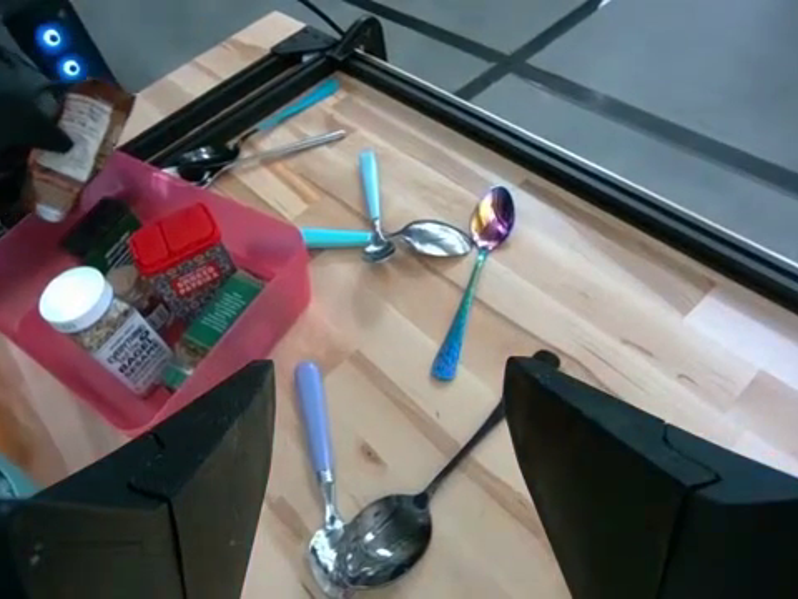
With a gradient filter shading the lower part of the frame, which of the blue-handled spoon located at 316,423 or the packet located at 83,127 receives heavier shading?
The blue-handled spoon.
On which side should I place a label so it sits over the white-lidded jar located at 93,325, left or right?
Left.
For the slowest grab of the white-lidded jar located at 93,325, should the gripper parked at the left or right edge of the picture be used?
Right.
If you stood in front of the camera looking at it, would the red-lidded container located at 180,250 be on your right?
Yes.
